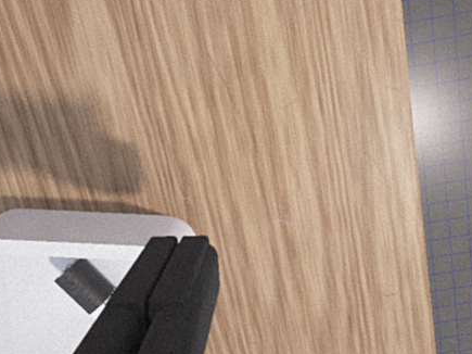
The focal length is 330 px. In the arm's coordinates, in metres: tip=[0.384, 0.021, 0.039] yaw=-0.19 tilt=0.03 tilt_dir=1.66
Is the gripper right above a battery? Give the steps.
Battery: pixel (85, 287)
Going straight down, the gripper lands at: (214, 200)
Offset right in the picture ~ -0.059 m
Offset up in the picture ~ -0.035 m
Picture right, in the arm's axes = (cos(yaw), sin(yaw)) = (cos(-0.19), sin(-0.19)) = (0.982, -0.189)
Picture up, in the arm's axes = (-sin(yaw), cos(yaw)) = (0.189, 0.982)
Move = offset right * picture right + offset up * picture up = -0.059 * (0.982, -0.189) + (-0.035) * (0.189, 0.982) = (-0.065, -0.023) m
Target = tip + move = (0.384, 0.021) + (-0.065, -0.023) = (0.319, -0.002) m
Distance to move = sqrt((-0.065)**2 + (-0.023)**2) = 0.069 m
Lined up (within 0.02 m)? 0.069 >= 0.02, so no
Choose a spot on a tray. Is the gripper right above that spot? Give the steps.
Tray: pixel (20, 294)
Going straight down, the gripper lands at: (214, 200)
Offset right in the picture ~ -0.101 m
Offset up in the picture ~ -0.048 m
Picture right, in the arm's axes = (cos(yaw), sin(yaw)) = (cos(-0.19), sin(-0.19)) = (0.982, -0.189)
Picture up, in the arm's axes = (-sin(yaw), cos(yaw)) = (0.189, 0.982)
Move = offset right * picture right + offset up * picture up = -0.101 * (0.982, -0.189) + (-0.048) * (0.189, 0.982) = (-0.108, -0.028) m
Target = tip + move = (0.384, 0.021) + (-0.108, -0.028) = (0.276, -0.007) m
Distance to move = sqrt((-0.108)**2 + (-0.028)**2) = 0.112 m
Lined up (within 0.02 m)? 0.112 >= 0.02, so no
